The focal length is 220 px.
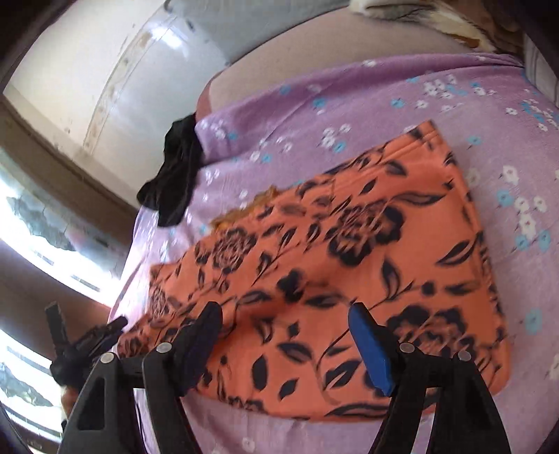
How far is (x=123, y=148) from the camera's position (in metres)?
0.844

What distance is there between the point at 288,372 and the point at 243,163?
38.0cm

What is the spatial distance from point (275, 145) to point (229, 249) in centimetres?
22.9

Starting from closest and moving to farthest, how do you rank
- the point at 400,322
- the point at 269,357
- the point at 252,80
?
1. the point at 400,322
2. the point at 269,357
3. the point at 252,80

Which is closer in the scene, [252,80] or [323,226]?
[323,226]

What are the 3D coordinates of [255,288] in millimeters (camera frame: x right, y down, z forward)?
(-28, 42, 209)

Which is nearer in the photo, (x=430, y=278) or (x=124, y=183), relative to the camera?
(x=430, y=278)

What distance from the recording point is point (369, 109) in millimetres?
284

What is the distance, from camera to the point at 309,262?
0.192m

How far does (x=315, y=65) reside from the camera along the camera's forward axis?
290 mm

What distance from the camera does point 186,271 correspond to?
30.5 centimetres

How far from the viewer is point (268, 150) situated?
385 mm

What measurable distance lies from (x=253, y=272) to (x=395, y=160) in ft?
0.636

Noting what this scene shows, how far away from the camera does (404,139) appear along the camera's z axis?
180mm

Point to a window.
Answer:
(31,227)

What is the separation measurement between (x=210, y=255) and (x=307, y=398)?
226 millimetres

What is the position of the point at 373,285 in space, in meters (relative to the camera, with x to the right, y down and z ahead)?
(0.068, 0.030, 0.152)

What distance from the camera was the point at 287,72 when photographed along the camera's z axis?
1.037 feet
